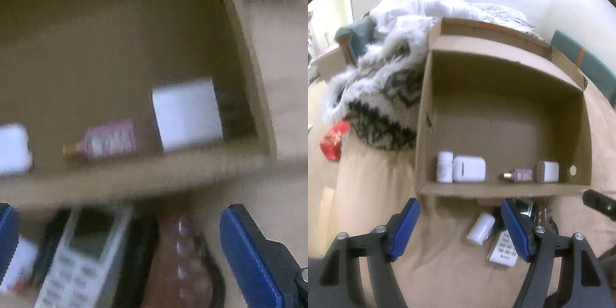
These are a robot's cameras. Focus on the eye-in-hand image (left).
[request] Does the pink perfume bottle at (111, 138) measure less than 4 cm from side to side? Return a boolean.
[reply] True
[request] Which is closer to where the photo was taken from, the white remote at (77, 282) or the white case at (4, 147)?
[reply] I'd say the white remote.
